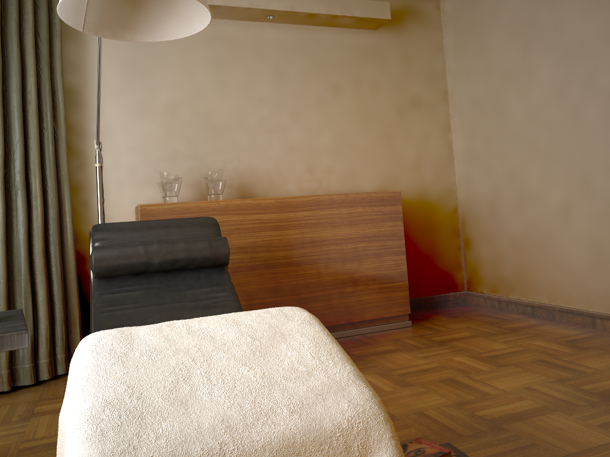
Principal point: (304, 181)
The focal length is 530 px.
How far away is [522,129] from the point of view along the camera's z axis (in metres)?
3.54

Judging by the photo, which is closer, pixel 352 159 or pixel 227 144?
pixel 227 144

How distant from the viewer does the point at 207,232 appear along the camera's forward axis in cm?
244

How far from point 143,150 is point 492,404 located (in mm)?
2455

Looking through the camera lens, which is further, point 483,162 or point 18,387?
point 483,162

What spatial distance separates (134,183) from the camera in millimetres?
3336

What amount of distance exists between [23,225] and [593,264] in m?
3.16

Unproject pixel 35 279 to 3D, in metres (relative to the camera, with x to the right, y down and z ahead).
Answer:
(-1.41, 0.52, 2.75)

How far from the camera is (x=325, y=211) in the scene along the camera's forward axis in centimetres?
331

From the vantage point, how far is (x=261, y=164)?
3.65 m

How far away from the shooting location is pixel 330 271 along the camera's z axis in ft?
10.8

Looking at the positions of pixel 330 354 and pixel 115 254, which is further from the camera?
pixel 115 254

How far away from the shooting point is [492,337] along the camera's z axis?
302cm

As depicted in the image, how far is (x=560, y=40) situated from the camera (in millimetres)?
3224

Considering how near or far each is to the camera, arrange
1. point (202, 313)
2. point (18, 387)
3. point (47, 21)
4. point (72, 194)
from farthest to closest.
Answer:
point (72, 194) → point (47, 21) → point (18, 387) → point (202, 313)

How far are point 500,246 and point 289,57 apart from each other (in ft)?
6.69

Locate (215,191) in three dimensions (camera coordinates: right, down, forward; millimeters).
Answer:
(-542, 65, 3182)

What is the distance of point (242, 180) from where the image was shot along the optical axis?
3.59 metres

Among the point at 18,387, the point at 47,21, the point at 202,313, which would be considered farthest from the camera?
the point at 47,21

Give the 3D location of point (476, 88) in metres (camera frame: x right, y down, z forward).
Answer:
(1.29, -0.70, 3.95)

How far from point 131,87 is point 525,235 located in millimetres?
2783

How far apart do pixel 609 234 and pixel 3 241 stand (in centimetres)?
323

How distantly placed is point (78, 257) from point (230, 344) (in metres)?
2.29
